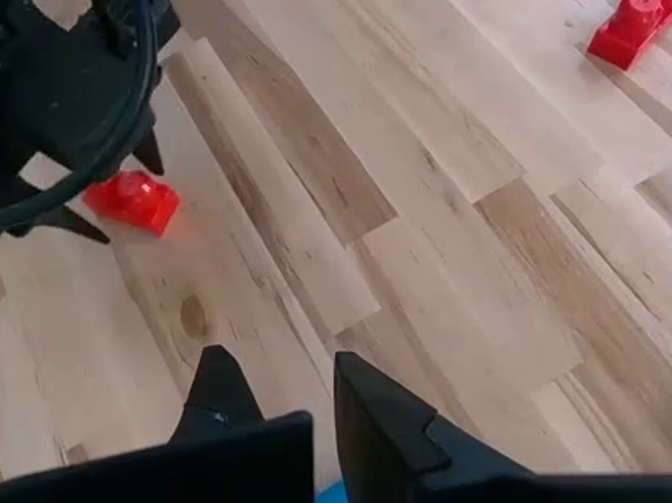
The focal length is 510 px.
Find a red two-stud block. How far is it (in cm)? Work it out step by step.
Pixel: (131, 198)
Edges: (123, 220), (140, 171)
Size in the image = sqrt((140 - 123)^2 + (220 - 171)^2) = 52 px
True size: about 3.6 cm
Distance = focal length * true size / size in the image = 510 * 3.6 / 52 = 35.3 cm
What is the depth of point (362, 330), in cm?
32.1
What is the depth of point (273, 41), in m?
0.415
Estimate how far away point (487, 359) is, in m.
0.304
